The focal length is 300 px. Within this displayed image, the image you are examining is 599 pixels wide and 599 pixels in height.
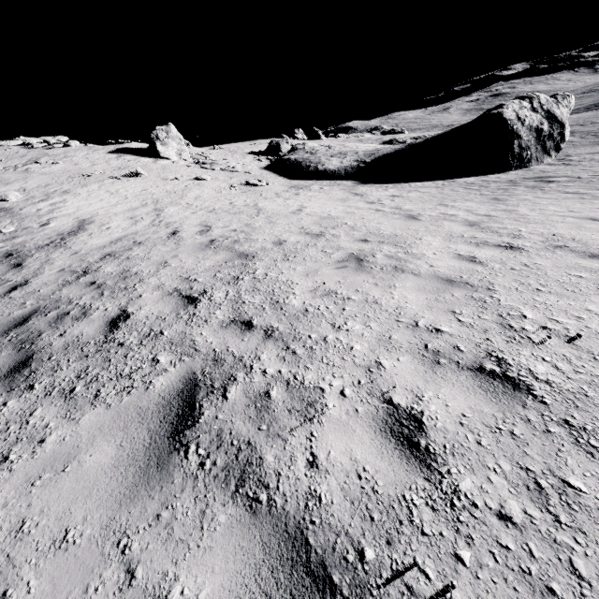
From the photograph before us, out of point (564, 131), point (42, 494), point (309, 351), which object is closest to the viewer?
point (42, 494)

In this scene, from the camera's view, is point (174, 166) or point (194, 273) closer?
point (194, 273)

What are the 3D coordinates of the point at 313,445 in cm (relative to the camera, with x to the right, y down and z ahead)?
(10, 112, 231)

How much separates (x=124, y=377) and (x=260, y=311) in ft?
5.88

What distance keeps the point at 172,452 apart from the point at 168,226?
9886mm

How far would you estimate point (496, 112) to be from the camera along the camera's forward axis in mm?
21859

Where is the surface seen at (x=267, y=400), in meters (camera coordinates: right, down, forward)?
(-0.30, 0.93, 2.76)

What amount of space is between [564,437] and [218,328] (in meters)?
3.49

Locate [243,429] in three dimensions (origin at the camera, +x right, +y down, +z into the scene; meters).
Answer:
(-0.47, 1.09, 2.51)

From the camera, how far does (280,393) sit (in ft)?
9.23

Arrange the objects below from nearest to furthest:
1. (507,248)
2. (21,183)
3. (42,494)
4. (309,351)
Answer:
1. (42,494)
2. (309,351)
3. (507,248)
4. (21,183)

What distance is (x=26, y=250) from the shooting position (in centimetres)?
929

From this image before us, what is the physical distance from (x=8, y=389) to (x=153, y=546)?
112 inches

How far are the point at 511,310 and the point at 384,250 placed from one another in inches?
114

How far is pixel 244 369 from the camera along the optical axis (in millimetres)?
3166

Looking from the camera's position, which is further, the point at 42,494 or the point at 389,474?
the point at 42,494

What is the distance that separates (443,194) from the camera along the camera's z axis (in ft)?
46.1

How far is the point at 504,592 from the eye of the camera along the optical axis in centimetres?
149

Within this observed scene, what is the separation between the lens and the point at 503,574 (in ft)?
5.10

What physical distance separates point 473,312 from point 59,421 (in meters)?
4.62

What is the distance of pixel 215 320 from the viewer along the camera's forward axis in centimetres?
410

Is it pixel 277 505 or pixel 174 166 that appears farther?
pixel 174 166

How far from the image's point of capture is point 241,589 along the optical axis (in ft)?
5.32
